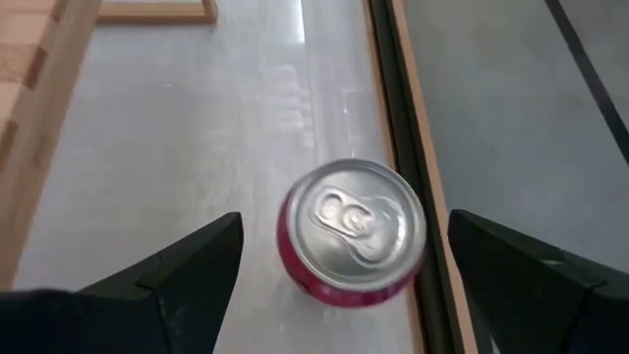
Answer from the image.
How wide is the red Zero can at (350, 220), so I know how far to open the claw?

About 62 mm

